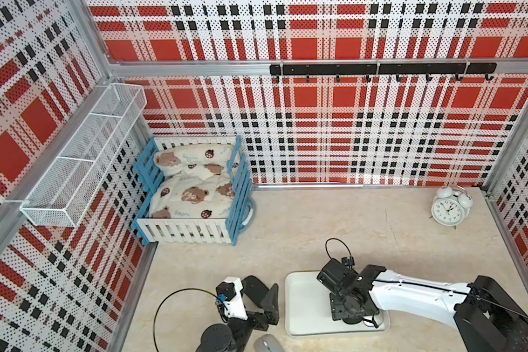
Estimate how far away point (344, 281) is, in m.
0.718
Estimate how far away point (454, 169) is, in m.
1.220
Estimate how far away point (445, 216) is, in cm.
110.4
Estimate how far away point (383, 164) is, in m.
1.230
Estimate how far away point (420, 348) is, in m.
0.872
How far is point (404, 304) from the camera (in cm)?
59.2
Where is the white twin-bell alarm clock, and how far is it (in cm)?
(450, 207), 106.7 cm
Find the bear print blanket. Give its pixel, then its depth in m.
(183, 195), 1.082 m
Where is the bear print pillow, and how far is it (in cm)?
(212, 159), 109.2 cm
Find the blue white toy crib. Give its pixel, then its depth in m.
(243, 212), 1.141 m
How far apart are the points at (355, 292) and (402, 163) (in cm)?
69.7
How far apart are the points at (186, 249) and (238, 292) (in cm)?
45.4
